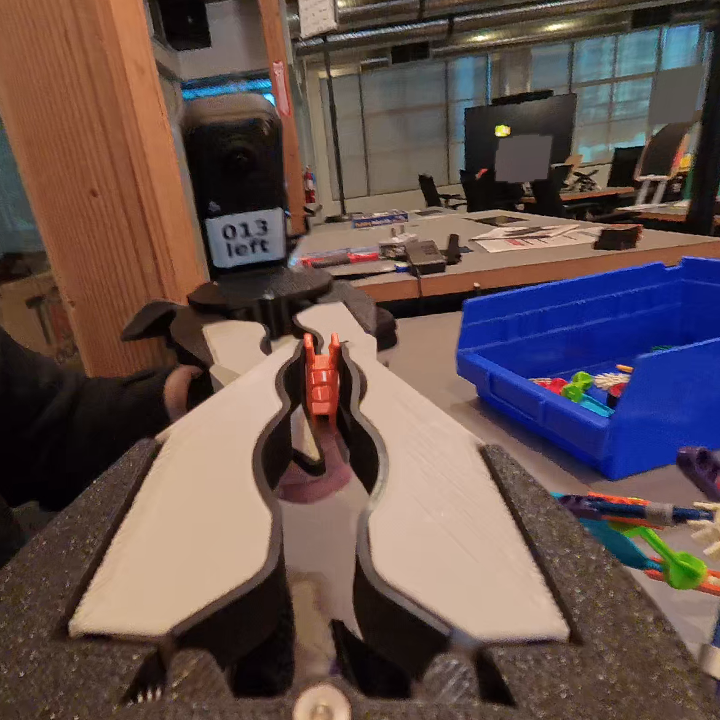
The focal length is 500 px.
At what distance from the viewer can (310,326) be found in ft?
0.690

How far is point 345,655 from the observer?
9.73 inches

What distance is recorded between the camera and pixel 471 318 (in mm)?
520

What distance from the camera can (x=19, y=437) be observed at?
0.382 m

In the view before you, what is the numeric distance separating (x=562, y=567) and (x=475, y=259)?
3.131 ft

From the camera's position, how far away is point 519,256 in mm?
945

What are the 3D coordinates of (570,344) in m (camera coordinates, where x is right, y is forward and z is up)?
(0.227, 0.566, 0.014)

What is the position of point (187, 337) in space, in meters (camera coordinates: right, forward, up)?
(-0.074, 0.207, 0.009)

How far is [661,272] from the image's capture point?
0.586 m

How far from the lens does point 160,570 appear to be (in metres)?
0.066

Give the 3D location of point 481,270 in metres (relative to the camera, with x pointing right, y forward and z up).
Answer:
(0.198, 0.861, 0.144)

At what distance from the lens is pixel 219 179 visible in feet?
0.769

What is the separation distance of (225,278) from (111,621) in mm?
225

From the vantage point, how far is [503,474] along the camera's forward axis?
89mm
